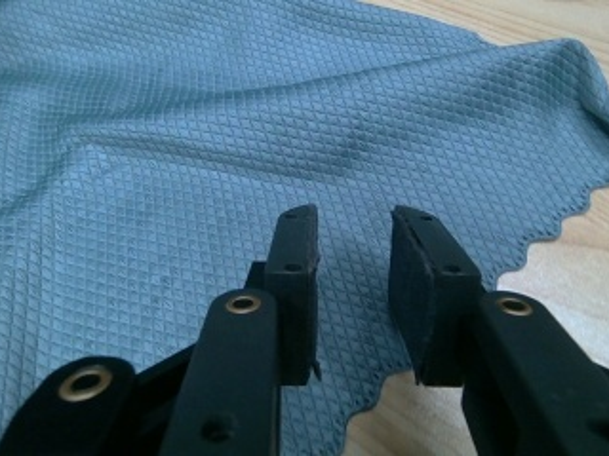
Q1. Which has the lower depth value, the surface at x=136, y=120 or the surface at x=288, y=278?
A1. The surface at x=288, y=278

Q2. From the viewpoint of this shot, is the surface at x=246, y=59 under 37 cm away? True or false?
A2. True

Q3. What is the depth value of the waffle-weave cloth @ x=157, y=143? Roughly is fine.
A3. About 14 cm

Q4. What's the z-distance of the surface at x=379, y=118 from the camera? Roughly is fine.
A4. About 13 cm

